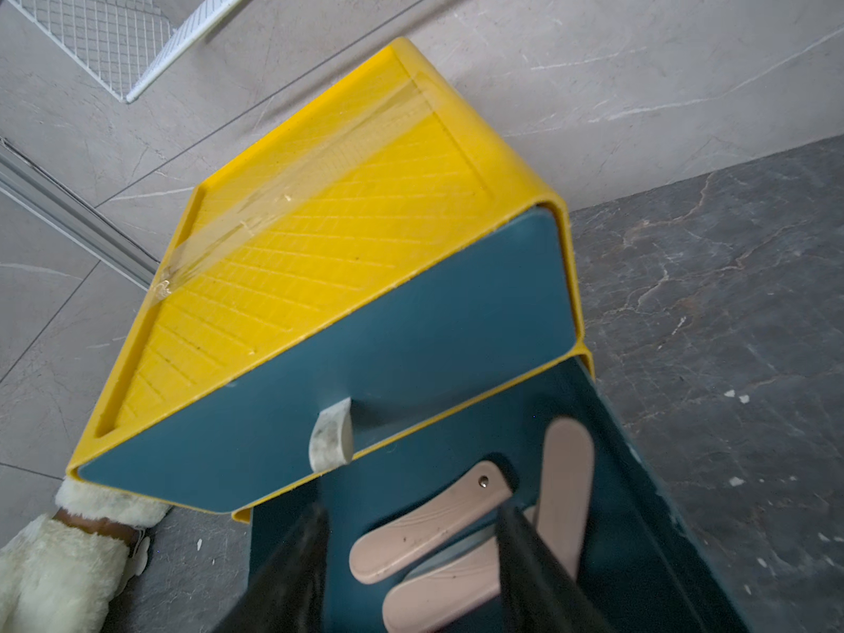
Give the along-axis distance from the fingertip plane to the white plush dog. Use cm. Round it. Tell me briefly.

Looks like 12cm.

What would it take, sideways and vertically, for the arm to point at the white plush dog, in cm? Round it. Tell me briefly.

Correction is 34cm left and 26cm down.

